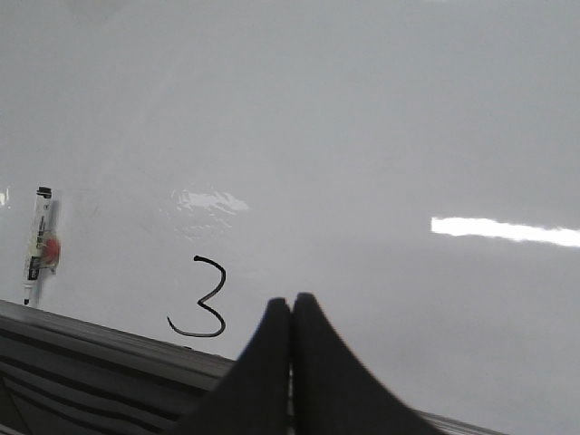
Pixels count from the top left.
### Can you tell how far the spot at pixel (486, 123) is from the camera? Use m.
0.357m.

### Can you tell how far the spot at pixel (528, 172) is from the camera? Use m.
0.343m.

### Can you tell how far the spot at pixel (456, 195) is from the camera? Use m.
0.362m.

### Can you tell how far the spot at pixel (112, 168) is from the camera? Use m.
0.500m.

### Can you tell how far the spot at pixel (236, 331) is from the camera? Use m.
0.429m.

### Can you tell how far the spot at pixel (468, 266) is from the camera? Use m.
0.355m.

